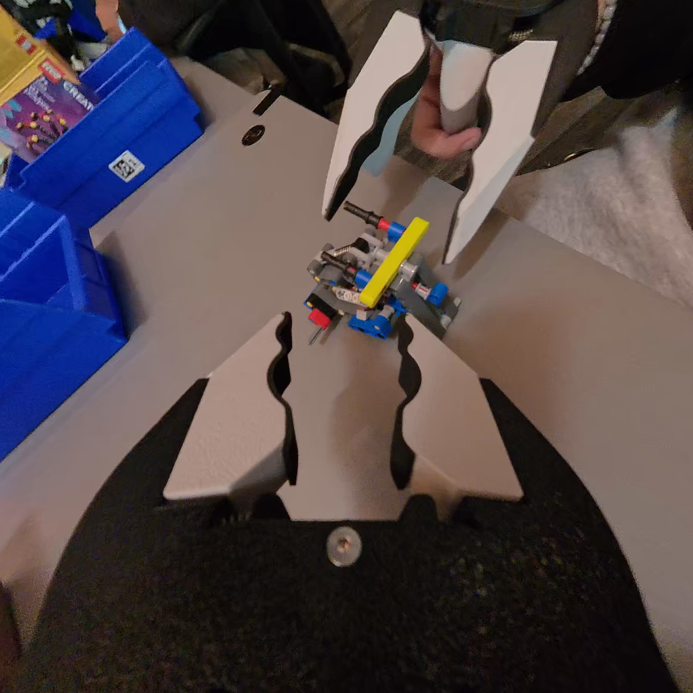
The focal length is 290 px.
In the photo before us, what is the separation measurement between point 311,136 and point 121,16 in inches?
27.21

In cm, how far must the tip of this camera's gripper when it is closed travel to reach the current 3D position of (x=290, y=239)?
15.9

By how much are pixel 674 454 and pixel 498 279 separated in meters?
0.12

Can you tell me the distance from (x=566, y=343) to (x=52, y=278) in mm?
569

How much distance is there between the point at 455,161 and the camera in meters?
1.19

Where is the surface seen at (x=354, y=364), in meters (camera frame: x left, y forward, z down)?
(-0.006, 0.206, 0.013)

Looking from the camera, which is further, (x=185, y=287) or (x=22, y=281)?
(x=22, y=281)

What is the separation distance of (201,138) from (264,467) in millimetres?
603

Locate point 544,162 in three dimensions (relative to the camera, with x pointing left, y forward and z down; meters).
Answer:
(-0.700, 1.029, -0.652)

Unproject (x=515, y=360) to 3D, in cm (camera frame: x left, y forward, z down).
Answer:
(-9.9, 17.0, 0.8)

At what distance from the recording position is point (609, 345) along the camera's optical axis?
6.13 inches

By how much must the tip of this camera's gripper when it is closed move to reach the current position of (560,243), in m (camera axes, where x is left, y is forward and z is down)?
(-0.135, 0.031, -0.050)

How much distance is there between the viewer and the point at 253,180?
33.2 centimetres

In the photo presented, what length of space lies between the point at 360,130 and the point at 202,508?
0.18 metres

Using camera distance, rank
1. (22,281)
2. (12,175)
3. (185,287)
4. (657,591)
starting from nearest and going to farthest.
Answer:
1. (657,591)
2. (185,287)
3. (22,281)
4. (12,175)

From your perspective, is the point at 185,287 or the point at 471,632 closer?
the point at 471,632

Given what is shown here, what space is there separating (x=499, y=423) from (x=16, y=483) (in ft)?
1.46

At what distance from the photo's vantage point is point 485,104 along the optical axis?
0.461 feet

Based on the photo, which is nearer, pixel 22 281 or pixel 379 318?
pixel 379 318

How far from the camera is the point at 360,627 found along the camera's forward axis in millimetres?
41

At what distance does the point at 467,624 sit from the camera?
42mm

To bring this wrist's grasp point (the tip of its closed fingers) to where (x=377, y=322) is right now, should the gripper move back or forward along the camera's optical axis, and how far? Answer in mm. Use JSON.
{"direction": "forward", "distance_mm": 23}

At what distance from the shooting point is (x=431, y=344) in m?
0.11

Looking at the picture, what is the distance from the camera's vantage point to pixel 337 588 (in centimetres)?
4.5

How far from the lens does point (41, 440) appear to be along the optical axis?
303mm

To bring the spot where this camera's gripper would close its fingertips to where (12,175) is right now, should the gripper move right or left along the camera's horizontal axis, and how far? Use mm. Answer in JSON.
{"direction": "left", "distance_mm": 505}

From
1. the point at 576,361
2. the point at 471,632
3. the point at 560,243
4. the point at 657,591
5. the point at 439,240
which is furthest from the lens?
the point at 439,240
